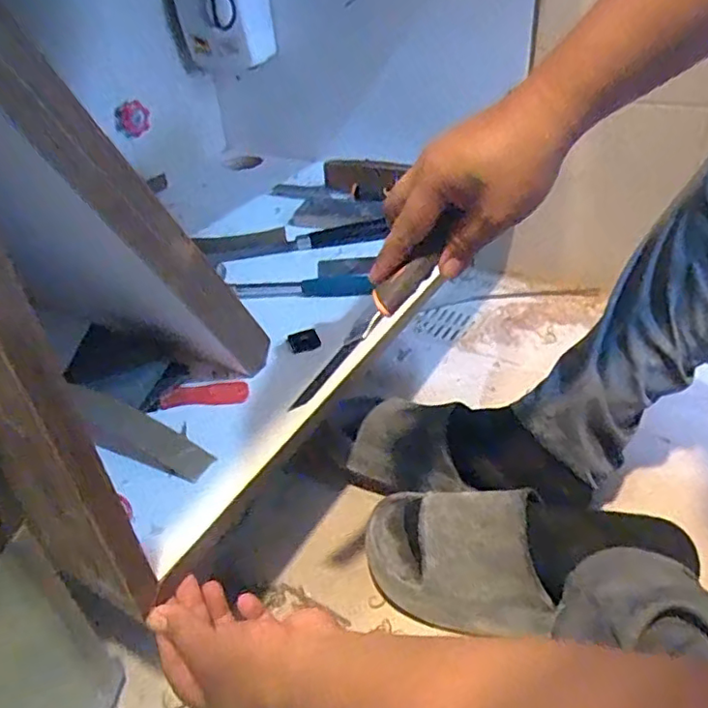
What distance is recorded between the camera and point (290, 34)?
41.77 inches

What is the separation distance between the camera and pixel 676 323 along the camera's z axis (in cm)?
53.3

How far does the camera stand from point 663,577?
41.3cm

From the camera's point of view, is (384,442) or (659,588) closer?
(659,588)

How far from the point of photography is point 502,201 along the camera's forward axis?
36.8 centimetres

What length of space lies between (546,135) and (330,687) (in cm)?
33.3

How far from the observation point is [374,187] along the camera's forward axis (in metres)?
0.896

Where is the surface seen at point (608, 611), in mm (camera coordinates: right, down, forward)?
(172, 174, 401)

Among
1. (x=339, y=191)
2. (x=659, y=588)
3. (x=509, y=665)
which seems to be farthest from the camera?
(x=339, y=191)

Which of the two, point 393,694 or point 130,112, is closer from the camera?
point 393,694

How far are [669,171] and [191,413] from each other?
757 millimetres

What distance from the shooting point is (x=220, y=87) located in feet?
3.745

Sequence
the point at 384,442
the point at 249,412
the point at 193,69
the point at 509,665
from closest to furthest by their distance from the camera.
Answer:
the point at 509,665 → the point at 249,412 → the point at 384,442 → the point at 193,69

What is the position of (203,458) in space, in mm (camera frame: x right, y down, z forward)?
(-122, 85, 486)

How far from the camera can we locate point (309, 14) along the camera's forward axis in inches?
41.26

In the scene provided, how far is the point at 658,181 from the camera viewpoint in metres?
0.870

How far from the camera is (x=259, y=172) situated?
1088 millimetres

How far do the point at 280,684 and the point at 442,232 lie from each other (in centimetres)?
29.5

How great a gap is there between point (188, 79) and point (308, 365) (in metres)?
0.792

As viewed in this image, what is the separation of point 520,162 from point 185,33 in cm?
83.9

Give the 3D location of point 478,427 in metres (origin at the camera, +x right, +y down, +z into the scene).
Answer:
(0.125, 0.073, 0.598)

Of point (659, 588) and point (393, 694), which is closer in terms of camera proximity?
point (393, 694)

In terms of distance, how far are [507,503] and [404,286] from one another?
21.9cm
